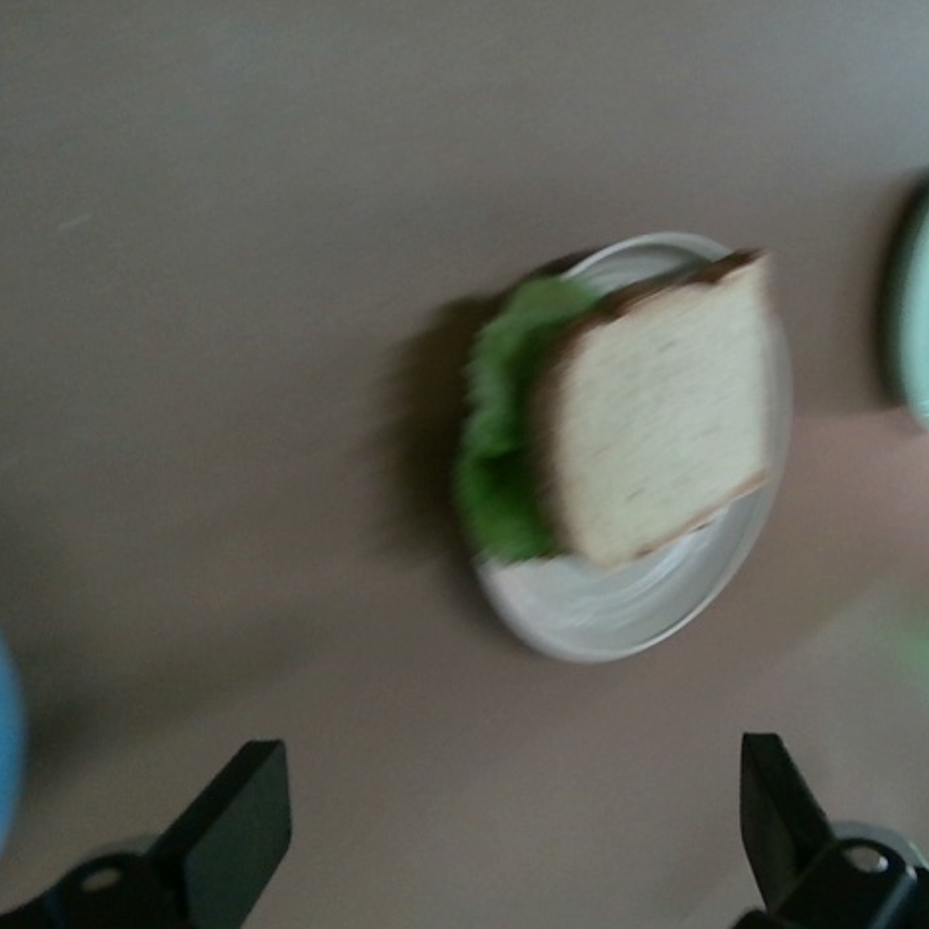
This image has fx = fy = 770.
Say the move that gets the fingers lined up with the slice @ x=651, y=401.
4.3 centimetres right, 7.5 centimetres up
Can you tell how far the slice @ x=651, y=401 is from the camera?
30.4 centimetres
